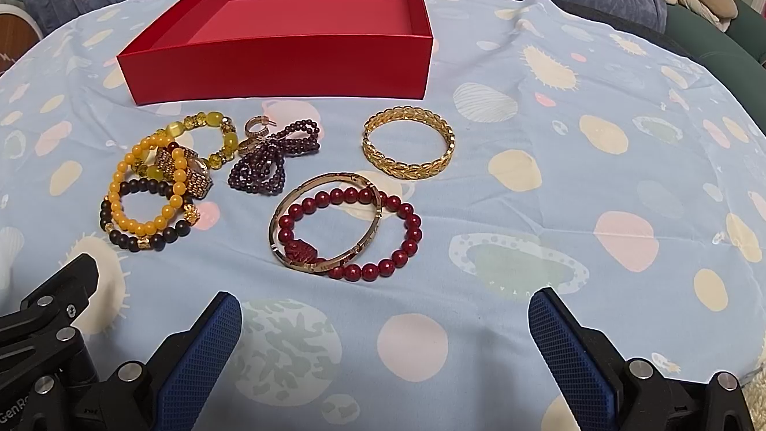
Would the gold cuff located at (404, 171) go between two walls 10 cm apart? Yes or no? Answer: Yes.
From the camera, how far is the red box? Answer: Roughly 21.0 cm.
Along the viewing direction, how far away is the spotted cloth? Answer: Roughly 21.3 cm.
